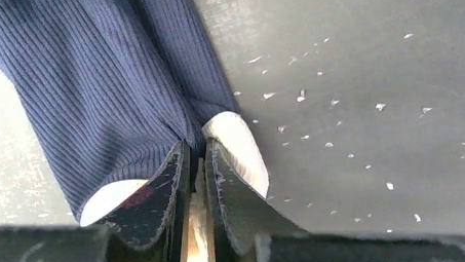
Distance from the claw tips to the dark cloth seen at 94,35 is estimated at 58 mm.
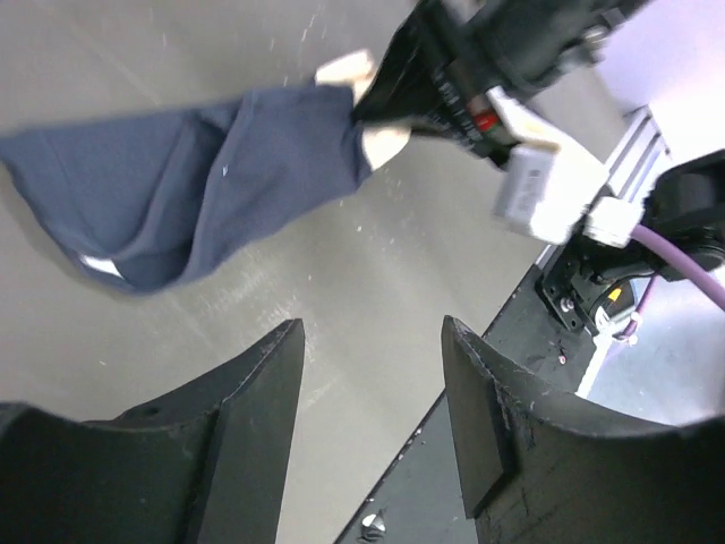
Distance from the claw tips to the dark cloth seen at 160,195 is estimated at 161 mm.
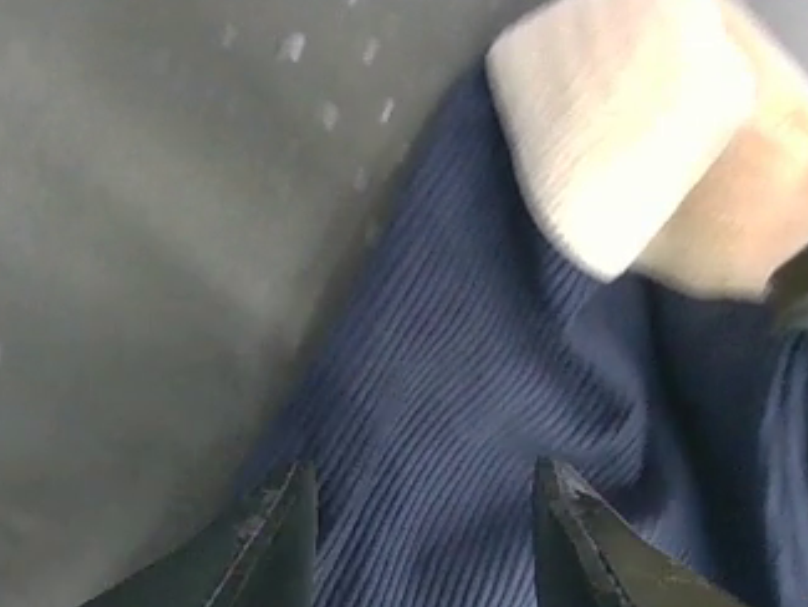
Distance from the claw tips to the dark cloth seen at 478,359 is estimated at 30 mm.
